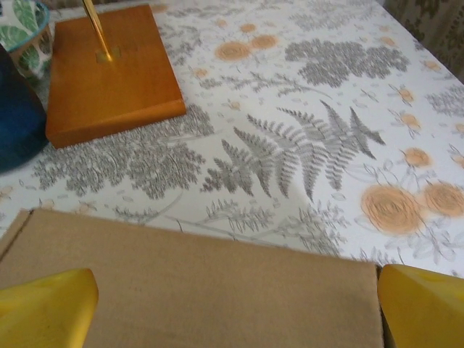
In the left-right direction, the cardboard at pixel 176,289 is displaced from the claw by 2.8 cm to the left.
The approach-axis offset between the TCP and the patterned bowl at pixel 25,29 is 29.0 cm.
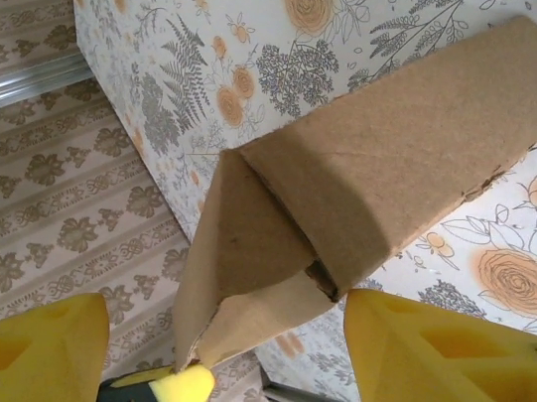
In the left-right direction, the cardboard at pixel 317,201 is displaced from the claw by 2.3 cm to the right.
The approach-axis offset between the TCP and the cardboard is 1.6 cm.
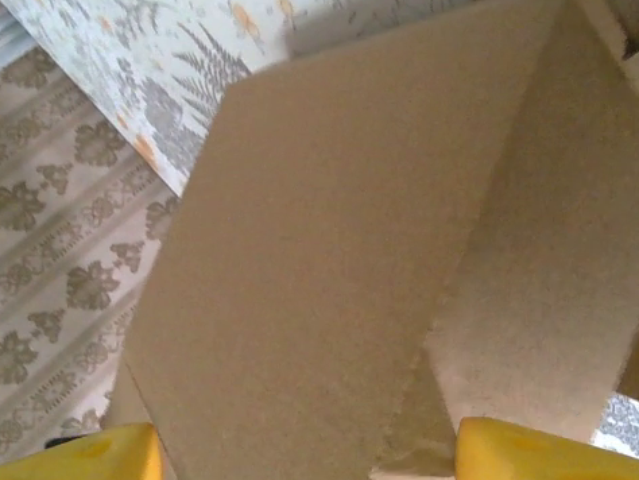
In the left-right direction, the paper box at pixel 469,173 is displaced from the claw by 3.1 cm to the right.
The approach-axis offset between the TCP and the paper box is 2.6 cm.
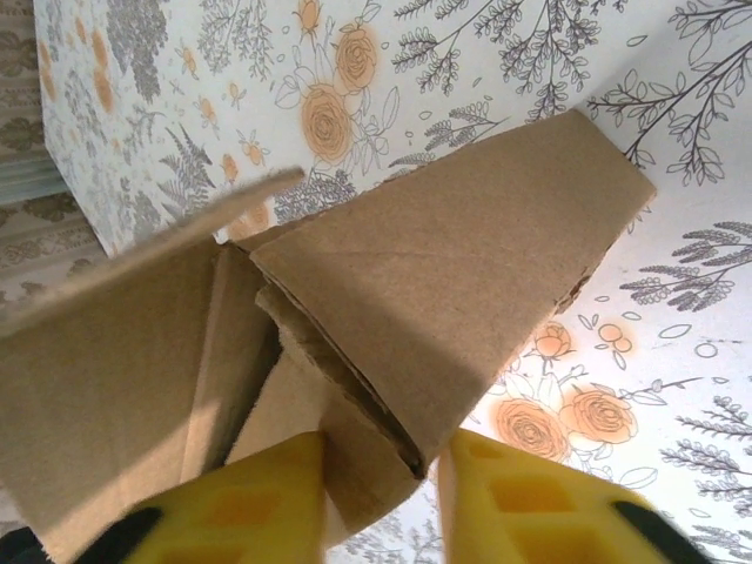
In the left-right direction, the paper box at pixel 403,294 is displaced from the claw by 0.3 cm to the right.
